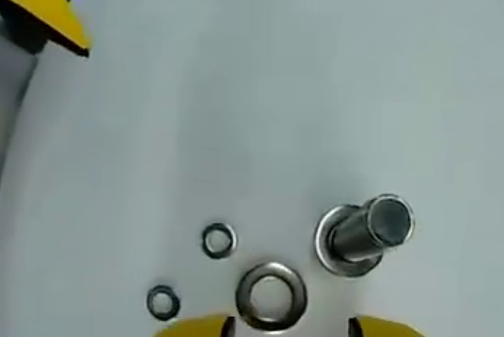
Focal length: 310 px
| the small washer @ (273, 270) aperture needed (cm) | 3.5 |
